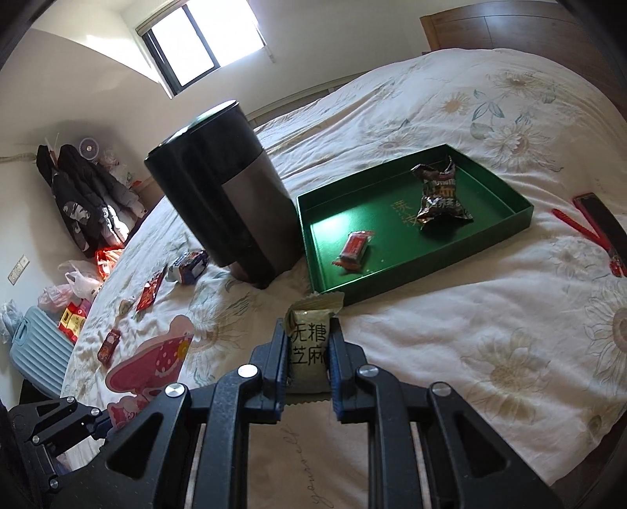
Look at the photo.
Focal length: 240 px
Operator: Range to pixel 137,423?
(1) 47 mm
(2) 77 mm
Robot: 1
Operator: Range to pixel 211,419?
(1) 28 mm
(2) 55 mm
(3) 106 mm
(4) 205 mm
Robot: 2
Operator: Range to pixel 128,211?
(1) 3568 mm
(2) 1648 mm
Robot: 2
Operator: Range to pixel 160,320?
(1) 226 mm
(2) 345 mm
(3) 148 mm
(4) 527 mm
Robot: 2
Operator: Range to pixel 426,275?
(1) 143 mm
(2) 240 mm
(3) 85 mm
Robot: 2
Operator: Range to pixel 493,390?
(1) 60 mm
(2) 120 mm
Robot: 2
